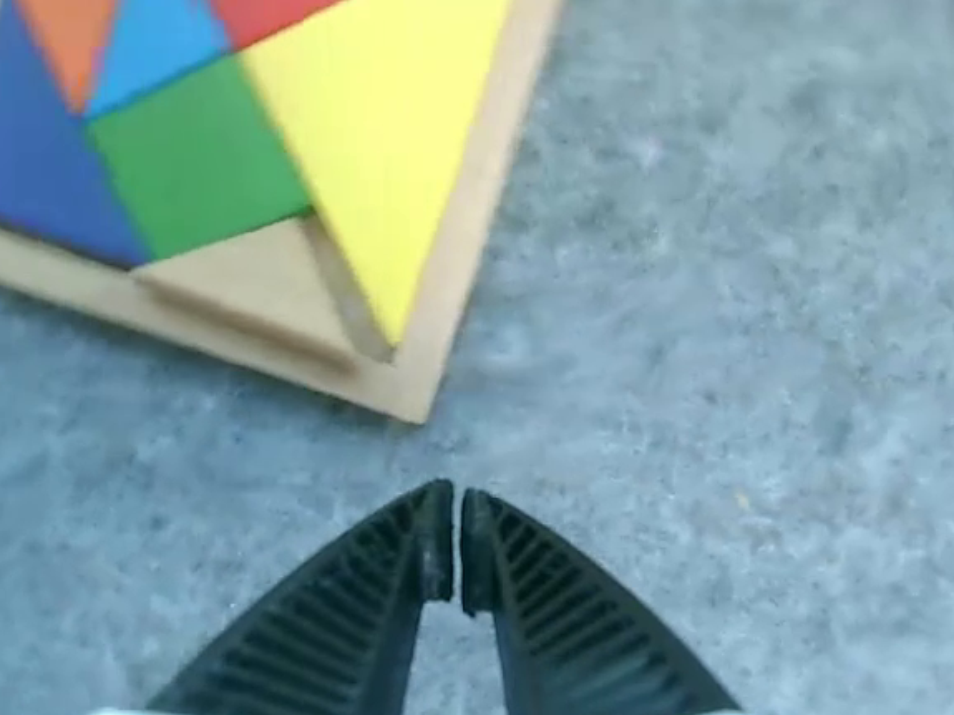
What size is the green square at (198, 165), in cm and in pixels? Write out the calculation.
Real span ≈ 3.4 cm
Endpoints: (124, 202), (274, 129)
Span in the image = √((274 - 124)² + (202 - 129)²) = 167 px
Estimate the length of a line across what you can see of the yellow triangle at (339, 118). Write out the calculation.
Real span ≈ 4.3 cm
Endpoints: (261, 94), (461, 157)
Span in the image = √((461 - 261)² + (157 - 94)²) = 210 px
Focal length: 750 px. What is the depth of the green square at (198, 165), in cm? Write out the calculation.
Distance = focal length × real span / span in the image = 750 × 3.4 / 167 = 15.3 cm
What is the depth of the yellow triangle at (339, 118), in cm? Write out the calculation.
Distance = focal length × real span / span in the image = 750 × 4.3 / 210 = 15.4 cm
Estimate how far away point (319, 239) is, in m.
0.158
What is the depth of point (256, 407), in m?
0.164
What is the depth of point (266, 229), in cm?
15.6
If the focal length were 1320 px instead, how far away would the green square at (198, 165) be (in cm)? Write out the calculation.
Distance = focal length × real span / span in the image = 1320 × 3.4 / 167 = 26.9 cm
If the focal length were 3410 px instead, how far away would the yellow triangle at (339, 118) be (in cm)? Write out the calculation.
Distance = focal length × real span / span in the image = 3410 × 4.3 / 210 = 69.8 cm
